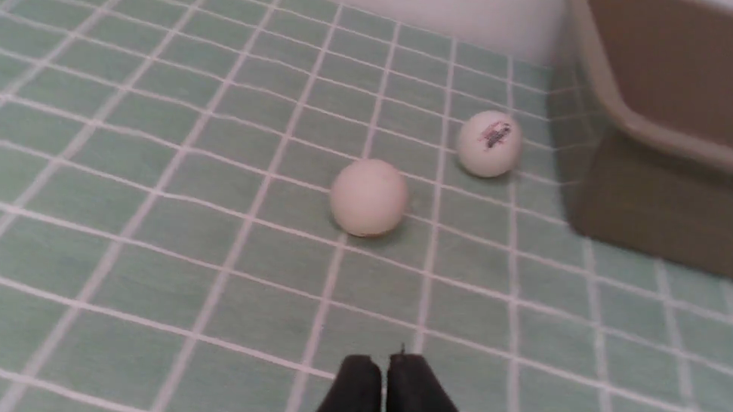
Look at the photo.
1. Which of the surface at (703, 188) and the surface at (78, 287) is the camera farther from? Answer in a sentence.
In terms of distance to the camera, between the surface at (703, 188) and the surface at (78, 287) the larger belongs to the surface at (703, 188).
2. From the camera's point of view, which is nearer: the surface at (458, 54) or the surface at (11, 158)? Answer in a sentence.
The surface at (458, 54) and the surface at (11, 158) differ in depth, and the closer of them is the surface at (11, 158).
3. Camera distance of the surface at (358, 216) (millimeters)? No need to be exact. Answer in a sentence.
The z-distance from the camera to the surface at (358, 216) is 343 mm.
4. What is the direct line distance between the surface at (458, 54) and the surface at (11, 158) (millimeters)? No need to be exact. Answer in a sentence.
The segment joining the surface at (458, 54) and the surface at (11, 158) has a length of 333 mm.
